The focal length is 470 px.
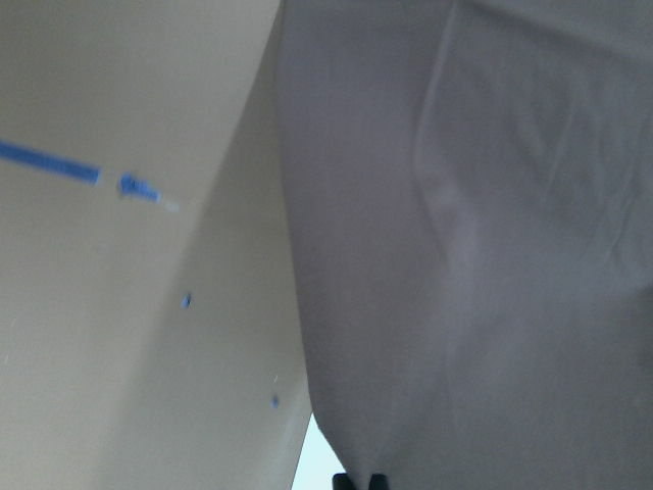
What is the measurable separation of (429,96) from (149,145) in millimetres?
185

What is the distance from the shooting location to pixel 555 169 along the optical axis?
33.9 centimetres

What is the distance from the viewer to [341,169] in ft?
1.01

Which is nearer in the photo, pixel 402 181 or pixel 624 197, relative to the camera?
pixel 402 181

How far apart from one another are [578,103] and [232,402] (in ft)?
1.05

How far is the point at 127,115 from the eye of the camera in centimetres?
29.5

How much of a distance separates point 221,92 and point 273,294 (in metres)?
0.14

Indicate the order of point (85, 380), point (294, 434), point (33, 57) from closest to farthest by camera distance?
1. point (33, 57)
2. point (85, 380)
3. point (294, 434)

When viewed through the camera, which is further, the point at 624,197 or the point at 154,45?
the point at 624,197

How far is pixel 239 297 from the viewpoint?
32.0cm

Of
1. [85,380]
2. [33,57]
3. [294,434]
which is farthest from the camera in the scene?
[294,434]

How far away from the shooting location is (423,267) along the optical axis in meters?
0.32

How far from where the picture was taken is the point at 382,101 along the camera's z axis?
12.33 inches

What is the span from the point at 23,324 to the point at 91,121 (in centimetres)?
13.6

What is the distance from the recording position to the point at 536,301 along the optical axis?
0.34 meters

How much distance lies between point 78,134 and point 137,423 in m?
0.19

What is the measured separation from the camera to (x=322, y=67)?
1.003ft

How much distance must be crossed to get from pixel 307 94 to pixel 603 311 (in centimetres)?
26.7

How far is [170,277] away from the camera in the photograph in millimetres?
312

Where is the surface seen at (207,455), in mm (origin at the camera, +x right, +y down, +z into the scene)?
(-84, 146, 332)

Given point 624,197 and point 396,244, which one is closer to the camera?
point 396,244

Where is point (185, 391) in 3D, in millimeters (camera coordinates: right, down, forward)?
(-97, 98, 324)

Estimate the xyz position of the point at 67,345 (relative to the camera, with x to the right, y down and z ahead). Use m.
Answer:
(-0.169, 0.064, 0.308)
